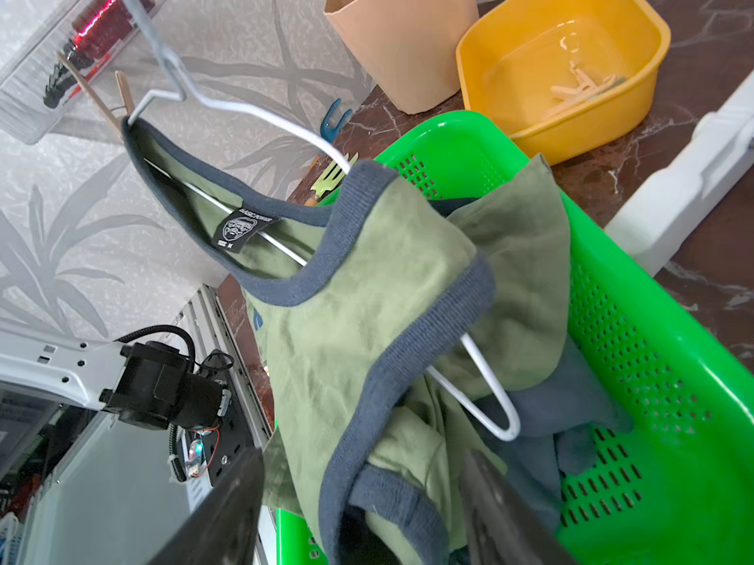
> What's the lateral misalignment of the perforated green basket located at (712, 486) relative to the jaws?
right by 6.2 inches
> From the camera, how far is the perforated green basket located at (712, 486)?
about 5.8 inches
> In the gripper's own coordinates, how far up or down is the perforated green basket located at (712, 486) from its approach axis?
down by 2.3 inches
